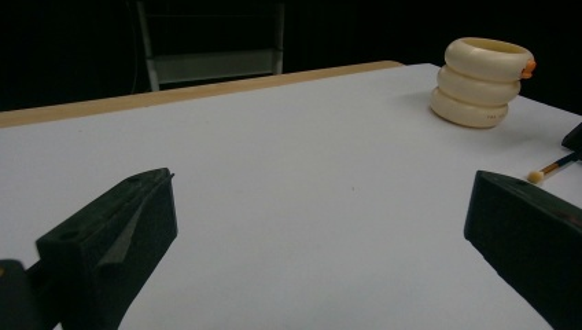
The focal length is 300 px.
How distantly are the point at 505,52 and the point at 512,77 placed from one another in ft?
0.10

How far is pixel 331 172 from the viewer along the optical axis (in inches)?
12.01

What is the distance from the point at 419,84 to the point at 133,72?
1531mm

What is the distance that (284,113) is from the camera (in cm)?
40.9

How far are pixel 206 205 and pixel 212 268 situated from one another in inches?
2.52

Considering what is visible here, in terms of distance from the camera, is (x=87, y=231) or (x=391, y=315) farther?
(x=391, y=315)

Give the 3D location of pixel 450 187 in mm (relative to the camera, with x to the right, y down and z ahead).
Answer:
(160, 22, 298)

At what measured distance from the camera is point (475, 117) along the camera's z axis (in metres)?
0.39

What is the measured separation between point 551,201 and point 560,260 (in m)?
0.01

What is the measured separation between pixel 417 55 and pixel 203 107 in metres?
0.97

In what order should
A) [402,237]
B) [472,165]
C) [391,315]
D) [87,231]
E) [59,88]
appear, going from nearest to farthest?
[87,231], [391,315], [402,237], [472,165], [59,88]

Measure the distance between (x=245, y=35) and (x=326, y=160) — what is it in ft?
5.15

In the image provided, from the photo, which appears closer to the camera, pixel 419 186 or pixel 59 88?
pixel 419 186

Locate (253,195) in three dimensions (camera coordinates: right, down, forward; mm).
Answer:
(-34, 27, 267)

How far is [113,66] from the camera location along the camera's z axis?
151.8 centimetres

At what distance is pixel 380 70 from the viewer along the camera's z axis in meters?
0.61

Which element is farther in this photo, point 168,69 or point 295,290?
point 168,69

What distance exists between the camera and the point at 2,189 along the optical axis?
24.8 centimetres

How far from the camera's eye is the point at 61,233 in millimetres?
55

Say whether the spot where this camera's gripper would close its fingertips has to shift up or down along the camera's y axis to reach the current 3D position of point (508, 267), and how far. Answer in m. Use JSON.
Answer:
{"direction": "down", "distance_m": 0.019}

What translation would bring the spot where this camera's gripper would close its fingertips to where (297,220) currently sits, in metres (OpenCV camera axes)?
(-0.005, 0.038, 0.132)

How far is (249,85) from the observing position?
523mm

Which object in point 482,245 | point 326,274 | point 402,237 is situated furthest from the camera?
point 402,237

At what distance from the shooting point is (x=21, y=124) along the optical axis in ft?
1.18

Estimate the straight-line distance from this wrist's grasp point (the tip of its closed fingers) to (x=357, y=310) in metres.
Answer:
0.12

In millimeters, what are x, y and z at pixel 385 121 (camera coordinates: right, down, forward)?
(130, -61, 413)

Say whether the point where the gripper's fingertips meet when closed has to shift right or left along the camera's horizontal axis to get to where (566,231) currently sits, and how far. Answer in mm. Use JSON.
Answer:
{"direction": "right", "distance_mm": 48}
